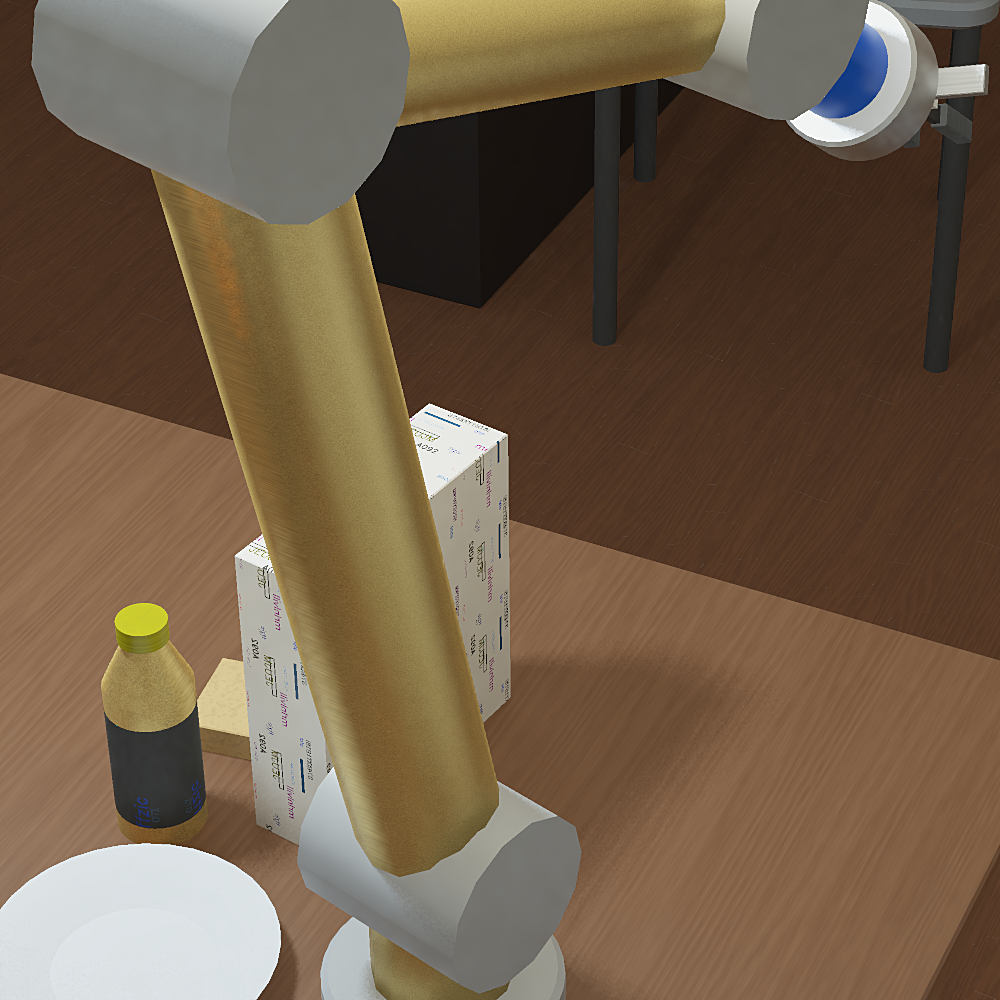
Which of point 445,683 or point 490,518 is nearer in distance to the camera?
point 445,683

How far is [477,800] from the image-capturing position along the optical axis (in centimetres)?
142.6

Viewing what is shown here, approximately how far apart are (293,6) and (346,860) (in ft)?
1.807

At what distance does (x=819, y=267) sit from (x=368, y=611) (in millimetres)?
2175

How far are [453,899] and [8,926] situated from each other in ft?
1.004

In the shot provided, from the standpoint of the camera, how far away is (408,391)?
320.1 cm

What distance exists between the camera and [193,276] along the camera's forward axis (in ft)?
3.851

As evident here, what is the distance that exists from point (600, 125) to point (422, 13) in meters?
1.961

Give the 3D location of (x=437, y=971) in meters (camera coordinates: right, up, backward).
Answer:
(-0.033, -0.248, -1.493)

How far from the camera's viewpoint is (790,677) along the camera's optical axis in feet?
5.887

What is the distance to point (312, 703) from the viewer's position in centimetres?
159.5

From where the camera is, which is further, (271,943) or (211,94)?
(271,943)

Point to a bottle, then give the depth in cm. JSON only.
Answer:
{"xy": [153, 732], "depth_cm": 162.2}

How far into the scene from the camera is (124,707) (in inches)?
63.55

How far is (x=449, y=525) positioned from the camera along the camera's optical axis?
1640 millimetres

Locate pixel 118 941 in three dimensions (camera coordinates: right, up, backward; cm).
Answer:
(-21.6, -25.0, -160.6)

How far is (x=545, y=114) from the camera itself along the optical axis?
3359 mm

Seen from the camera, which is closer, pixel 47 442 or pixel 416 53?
pixel 416 53
